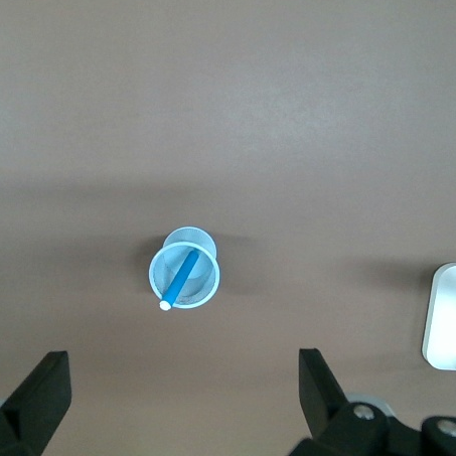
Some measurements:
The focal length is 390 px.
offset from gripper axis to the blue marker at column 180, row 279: left by 2.5 centimetres / down by 6.3 centimetres
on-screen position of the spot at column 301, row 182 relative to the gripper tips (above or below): above
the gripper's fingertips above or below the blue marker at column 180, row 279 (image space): below
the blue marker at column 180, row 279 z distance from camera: 51.1 centimetres
